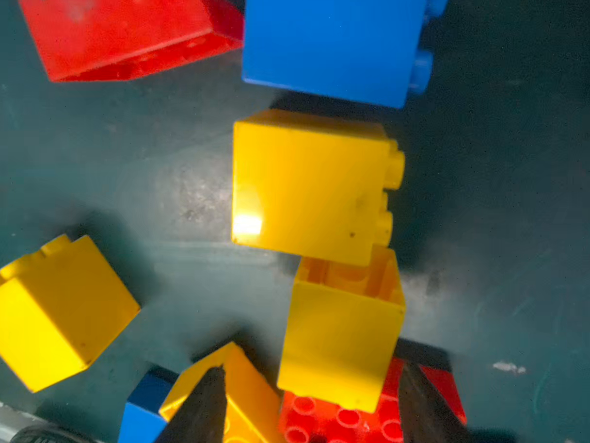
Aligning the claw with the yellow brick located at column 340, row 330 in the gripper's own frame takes 1.2 cm right and 1.0 cm up.
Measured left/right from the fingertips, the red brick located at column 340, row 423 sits 1.5 cm right.
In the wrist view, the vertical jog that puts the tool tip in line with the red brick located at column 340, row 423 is 3.8 cm down.
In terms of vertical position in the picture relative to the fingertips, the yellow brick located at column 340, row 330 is further up.
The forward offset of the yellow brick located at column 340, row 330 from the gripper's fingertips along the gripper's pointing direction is 0.9 cm.
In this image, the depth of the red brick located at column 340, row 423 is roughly 12.2 cm.
